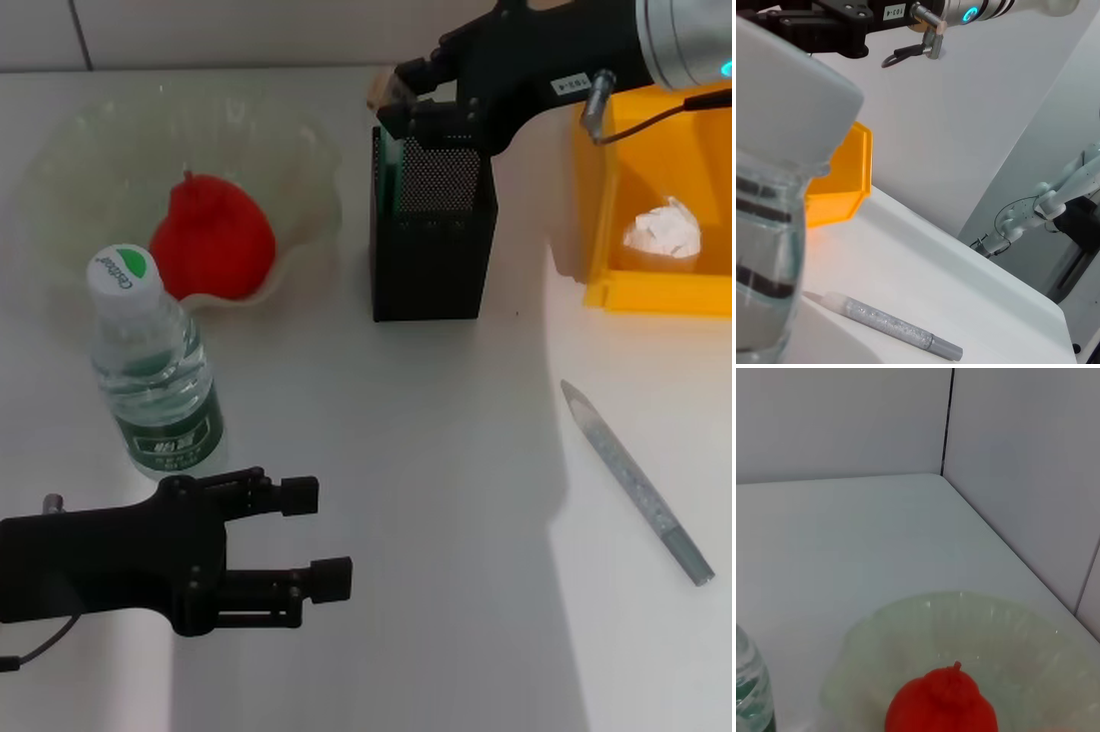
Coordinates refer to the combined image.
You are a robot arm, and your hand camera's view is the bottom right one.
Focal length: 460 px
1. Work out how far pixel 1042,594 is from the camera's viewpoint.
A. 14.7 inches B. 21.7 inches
B
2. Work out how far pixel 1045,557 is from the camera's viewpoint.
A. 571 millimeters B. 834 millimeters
A
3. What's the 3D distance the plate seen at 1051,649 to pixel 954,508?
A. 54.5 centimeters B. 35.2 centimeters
B
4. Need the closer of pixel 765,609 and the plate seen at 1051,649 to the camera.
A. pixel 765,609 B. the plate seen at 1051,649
B
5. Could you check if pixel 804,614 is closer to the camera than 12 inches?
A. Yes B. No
B
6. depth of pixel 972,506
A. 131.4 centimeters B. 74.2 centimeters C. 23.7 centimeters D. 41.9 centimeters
B
